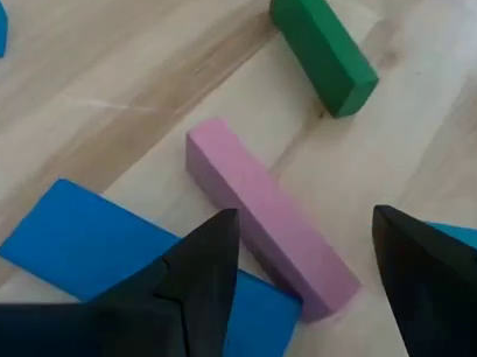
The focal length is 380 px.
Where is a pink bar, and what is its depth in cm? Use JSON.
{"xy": [259, 216], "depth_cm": 11.7}
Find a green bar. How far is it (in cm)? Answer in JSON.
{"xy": [323, 42], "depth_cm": 16.4}
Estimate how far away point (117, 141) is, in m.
0.15
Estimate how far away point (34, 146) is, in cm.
14.1
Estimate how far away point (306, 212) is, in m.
0.15
